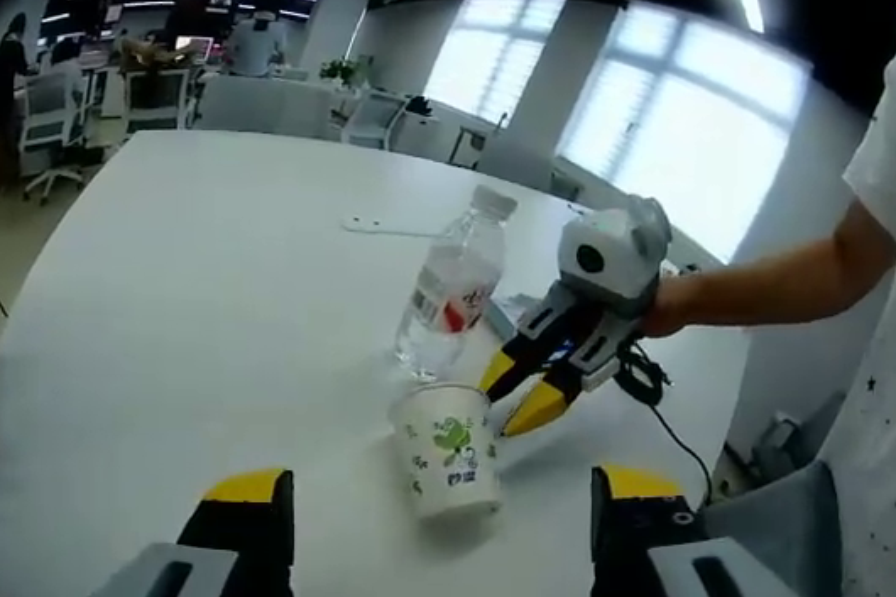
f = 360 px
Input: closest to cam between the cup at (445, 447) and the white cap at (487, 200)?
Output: the cup
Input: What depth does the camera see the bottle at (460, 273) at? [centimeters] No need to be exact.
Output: ~26 cm
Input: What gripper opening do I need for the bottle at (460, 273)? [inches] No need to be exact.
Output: ~2 in
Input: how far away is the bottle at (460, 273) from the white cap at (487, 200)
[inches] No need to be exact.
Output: ~2 in
